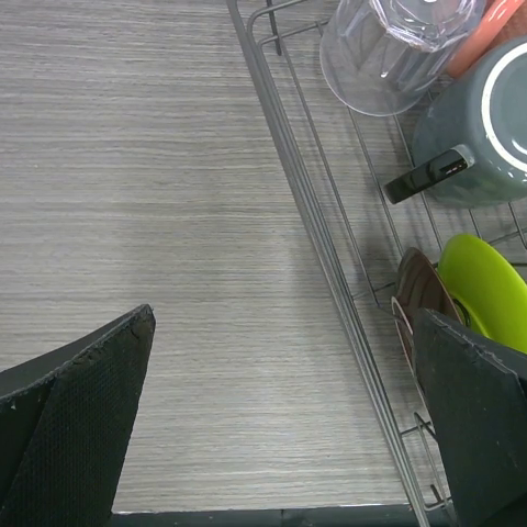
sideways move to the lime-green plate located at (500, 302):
4.1 in to the right
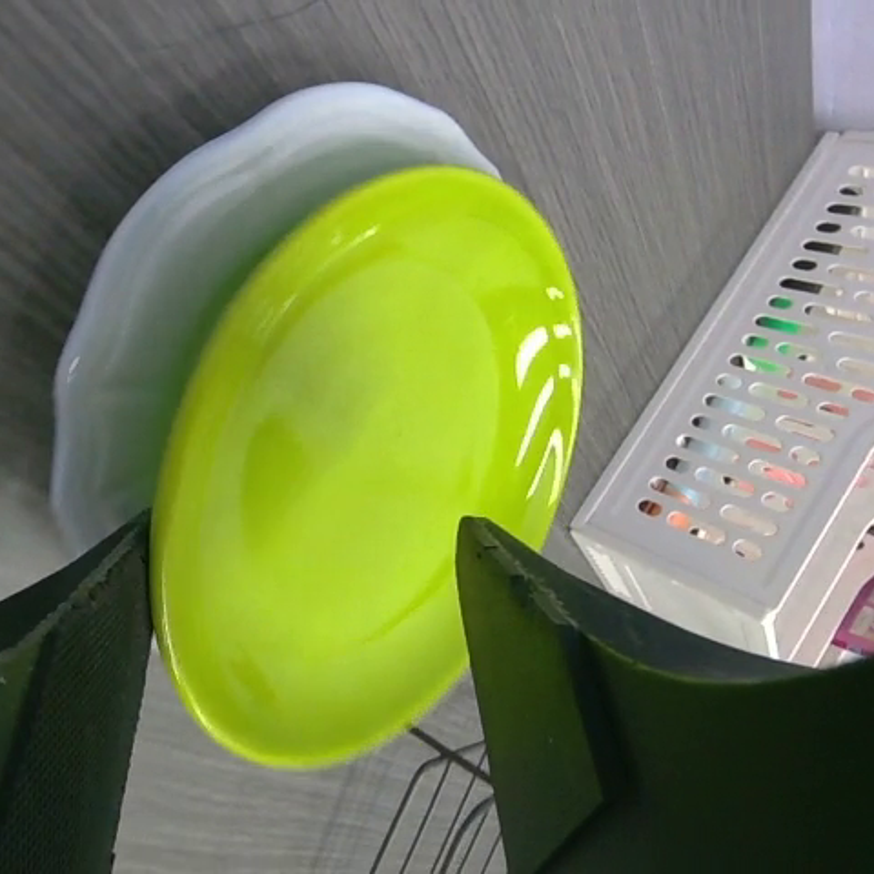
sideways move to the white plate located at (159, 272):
1.1 in to the left
